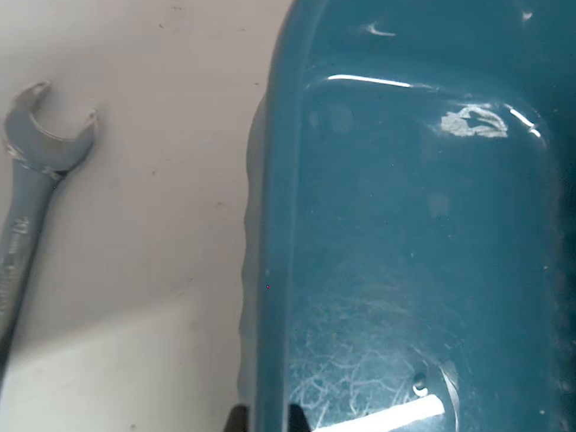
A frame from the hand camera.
estimated depth of the surface at (524, 426): 0.16 meters
the surface at (413, 0) camera distance: 0.12 meters
the surface at (130, 38) z-depth: 0.17 meters
